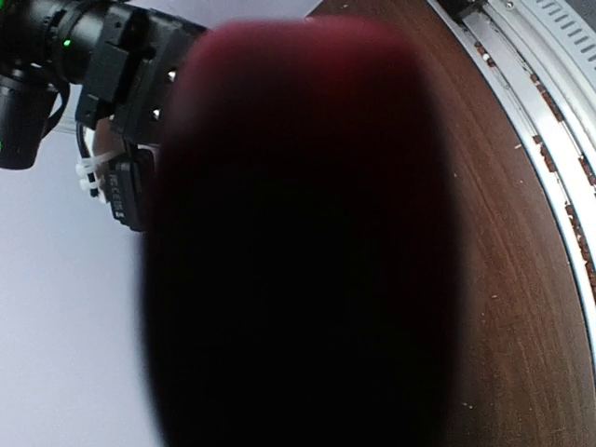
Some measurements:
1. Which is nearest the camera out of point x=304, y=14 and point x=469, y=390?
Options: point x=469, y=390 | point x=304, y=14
point x=469, y=390
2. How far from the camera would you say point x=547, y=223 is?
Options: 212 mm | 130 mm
212 mm
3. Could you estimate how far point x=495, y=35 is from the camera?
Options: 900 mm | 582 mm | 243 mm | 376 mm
243 mm
